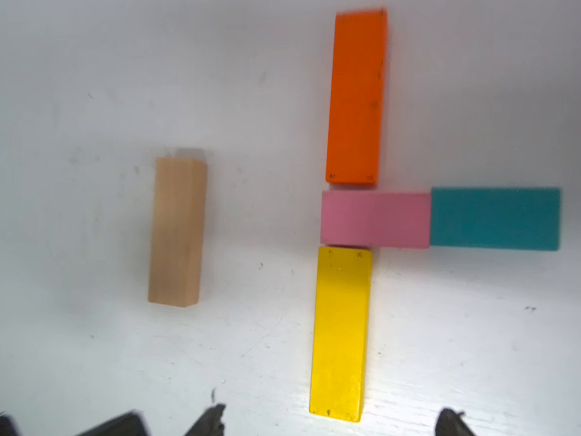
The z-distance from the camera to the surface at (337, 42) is 0.178 m.
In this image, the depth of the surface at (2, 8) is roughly 0.274 m.
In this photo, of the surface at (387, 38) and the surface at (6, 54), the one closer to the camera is the surface at (387, 38).
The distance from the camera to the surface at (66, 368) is 0.240 m.
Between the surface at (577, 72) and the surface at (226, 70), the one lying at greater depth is the surface at (226, 70).
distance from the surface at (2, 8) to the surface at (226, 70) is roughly 0.195 m
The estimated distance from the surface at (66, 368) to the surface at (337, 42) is 0.266 m.
